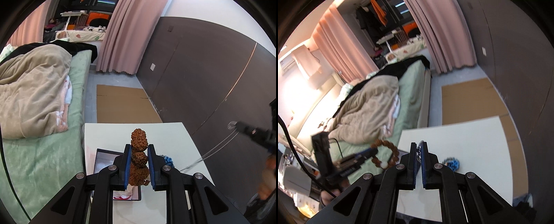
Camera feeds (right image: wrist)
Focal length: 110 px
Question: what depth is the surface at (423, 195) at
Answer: About 0.281 m

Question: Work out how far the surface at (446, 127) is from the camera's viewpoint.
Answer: About 0.425 m

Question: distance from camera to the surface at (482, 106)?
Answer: About 0.918 m

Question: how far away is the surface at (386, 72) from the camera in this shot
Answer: About 1.146 m

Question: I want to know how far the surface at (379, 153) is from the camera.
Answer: About 0.489 m

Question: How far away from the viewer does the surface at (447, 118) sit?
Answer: About 1.030 m

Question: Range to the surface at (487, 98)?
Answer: About 0.949 m

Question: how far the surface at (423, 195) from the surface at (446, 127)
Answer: About 0.276 m

